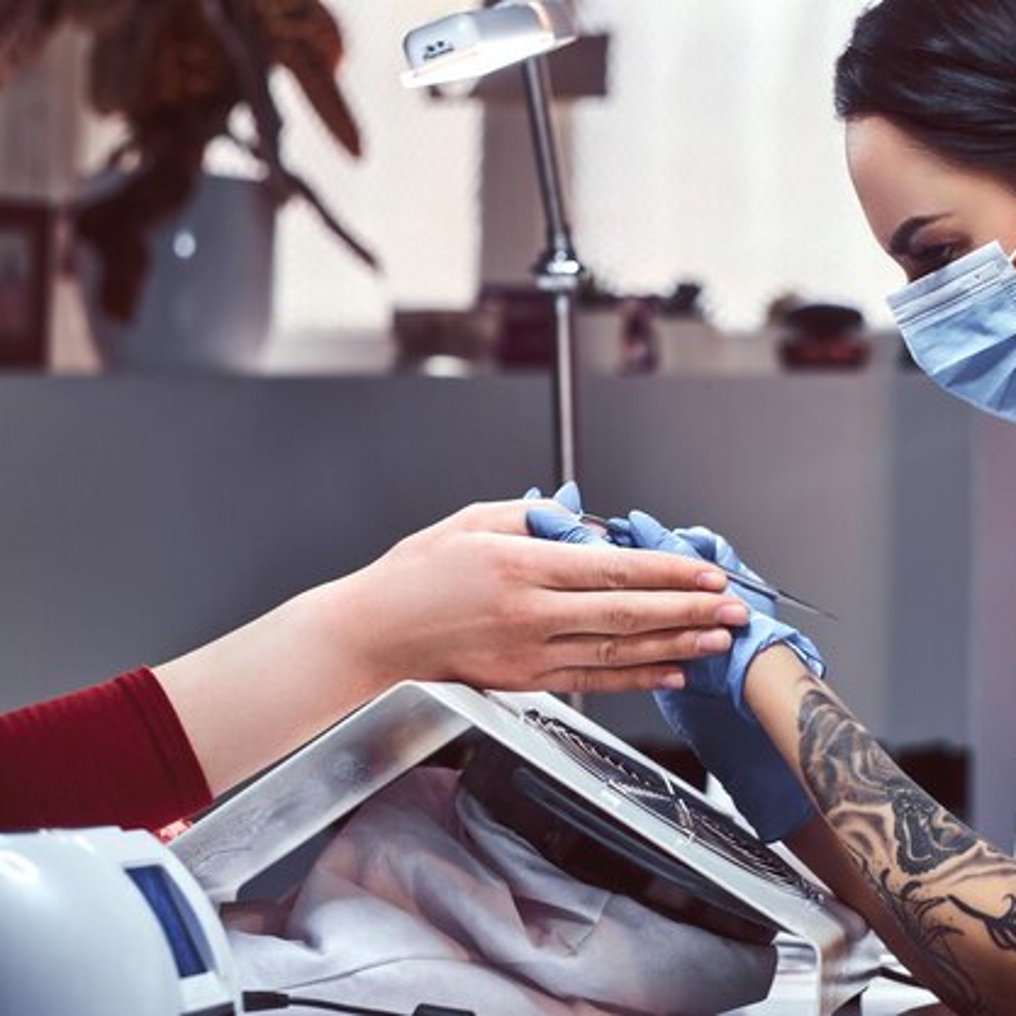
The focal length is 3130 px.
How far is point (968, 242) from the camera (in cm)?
154.7
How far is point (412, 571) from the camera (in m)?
1.506
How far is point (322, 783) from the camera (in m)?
1.339
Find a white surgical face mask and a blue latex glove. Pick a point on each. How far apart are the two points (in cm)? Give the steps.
White surgical face mask: at (1005, 344), depth ≈ 157.4 cm
Blue latex glove: at (722, 717), depth ≈ 158.1 cm
Difference across the image ≈ 23.6 cm
Depth difference = 158.1 - 157.4 = 0.7 cm
Distance = sqrt(difference across the image^2 + depth difference^2) = sqrt(23.6^2 + 0.7^2) = 23.6 cm
